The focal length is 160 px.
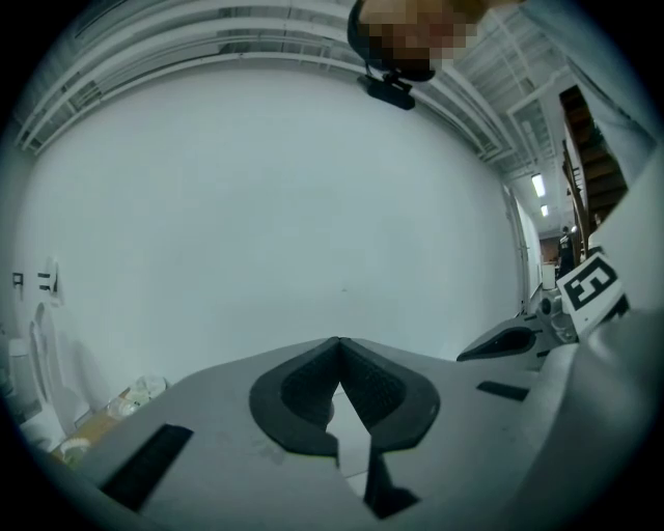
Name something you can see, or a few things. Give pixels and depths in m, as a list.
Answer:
- bare white wall [291,206]: 0.537 m

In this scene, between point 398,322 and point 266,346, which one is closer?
point 266,346

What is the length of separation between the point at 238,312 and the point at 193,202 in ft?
1.403

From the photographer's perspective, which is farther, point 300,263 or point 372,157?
point 372,157

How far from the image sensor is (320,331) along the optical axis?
0.528 m

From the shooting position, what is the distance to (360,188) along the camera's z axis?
2.072 feet

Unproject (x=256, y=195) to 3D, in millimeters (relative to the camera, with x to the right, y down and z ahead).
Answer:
(-273, -252, 503)

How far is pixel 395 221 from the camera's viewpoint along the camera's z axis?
2.195 feet

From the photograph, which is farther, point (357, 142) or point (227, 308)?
point (357, 142)

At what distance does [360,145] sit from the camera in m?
0.661

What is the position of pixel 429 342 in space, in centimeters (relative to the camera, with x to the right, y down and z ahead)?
(48.6, 39.3, 67.1)

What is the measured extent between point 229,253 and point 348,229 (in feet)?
1.421

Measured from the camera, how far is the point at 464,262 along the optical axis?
2.655ft

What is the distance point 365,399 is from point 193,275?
0.595 meters

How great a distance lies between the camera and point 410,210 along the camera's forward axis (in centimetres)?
70.5

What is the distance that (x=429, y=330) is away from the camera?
675 mm

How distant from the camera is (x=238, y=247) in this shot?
473mm

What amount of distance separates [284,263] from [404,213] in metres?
0.587
